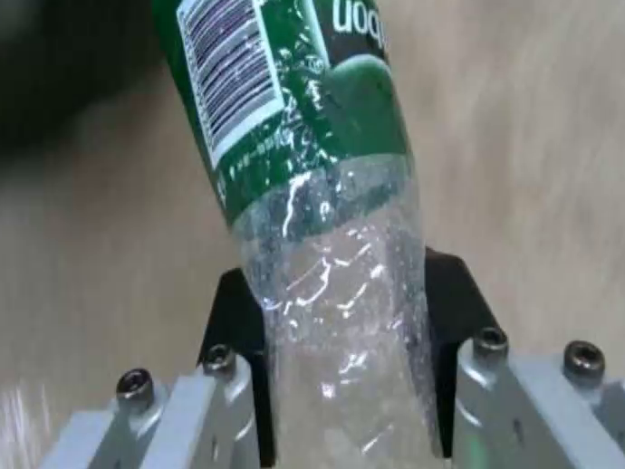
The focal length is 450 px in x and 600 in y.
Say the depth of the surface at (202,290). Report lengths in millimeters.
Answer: I'd estimate 325 millimeters.
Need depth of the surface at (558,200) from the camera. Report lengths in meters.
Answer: The surface at (558,200) sits about 0.376 meters away.
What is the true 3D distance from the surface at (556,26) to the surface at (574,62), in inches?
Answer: I'd say 1.7 inches.
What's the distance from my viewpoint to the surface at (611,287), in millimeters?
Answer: The depth is 341 millimeters.
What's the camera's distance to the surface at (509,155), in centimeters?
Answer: 39.6 centimeters.
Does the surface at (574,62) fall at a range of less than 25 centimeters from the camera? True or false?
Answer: false
